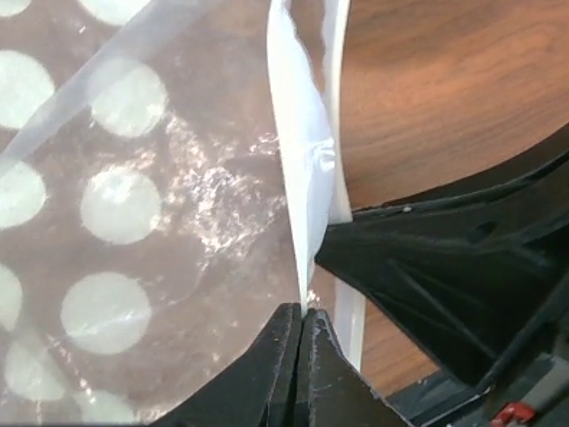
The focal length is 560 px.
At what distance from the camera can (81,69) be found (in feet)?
0.848

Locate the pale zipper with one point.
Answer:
(304, 162)

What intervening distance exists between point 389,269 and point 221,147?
11.9 cm

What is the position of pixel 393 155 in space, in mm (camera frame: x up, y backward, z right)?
(34, -329, 65)

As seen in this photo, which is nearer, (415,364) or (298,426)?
(298,426)

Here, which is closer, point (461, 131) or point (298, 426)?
point (298, 426)

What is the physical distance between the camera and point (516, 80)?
0.349 metres

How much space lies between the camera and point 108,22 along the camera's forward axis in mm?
260

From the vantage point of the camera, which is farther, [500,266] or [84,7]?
[84,7]

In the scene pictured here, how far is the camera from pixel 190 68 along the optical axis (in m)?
0.272

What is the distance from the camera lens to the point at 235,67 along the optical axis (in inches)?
10.78

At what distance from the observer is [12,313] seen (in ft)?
0.823

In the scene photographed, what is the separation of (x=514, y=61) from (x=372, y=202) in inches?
5.26

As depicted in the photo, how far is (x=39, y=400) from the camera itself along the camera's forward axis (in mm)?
252

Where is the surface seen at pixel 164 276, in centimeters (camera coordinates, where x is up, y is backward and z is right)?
(-2.9, -26.0, -5.4)

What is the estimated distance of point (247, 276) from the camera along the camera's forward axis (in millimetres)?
265

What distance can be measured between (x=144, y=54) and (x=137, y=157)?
0.048 meters

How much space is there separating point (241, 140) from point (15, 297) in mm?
121
